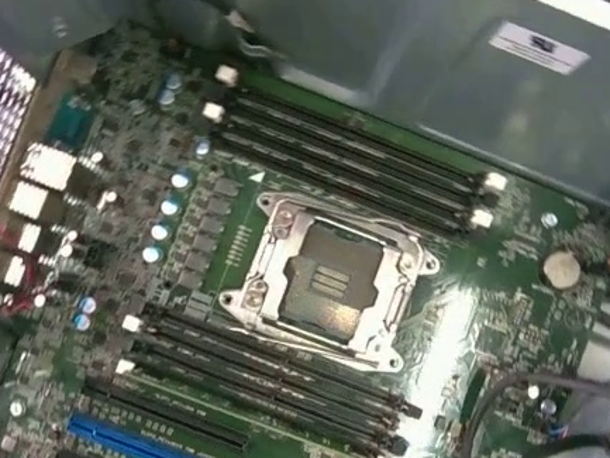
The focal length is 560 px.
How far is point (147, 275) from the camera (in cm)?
29.4
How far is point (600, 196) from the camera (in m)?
0.29
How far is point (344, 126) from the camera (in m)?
0.29
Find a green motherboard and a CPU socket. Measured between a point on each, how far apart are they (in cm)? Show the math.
Green motherboard: at (492, 306), depth: about 29.9 cm
CPU socket: at (333, 275), depth: about 29.5 cm
Difference in the image plane: about 8.8 cm
Depth difference = 29.9 - 29.5 = 0.4 cm
Straight-line distance = sqrt(difference in the image plane^2 + depth difference^2) = sqrt(8.8^2 + 0.4^2) = 8.8 cm
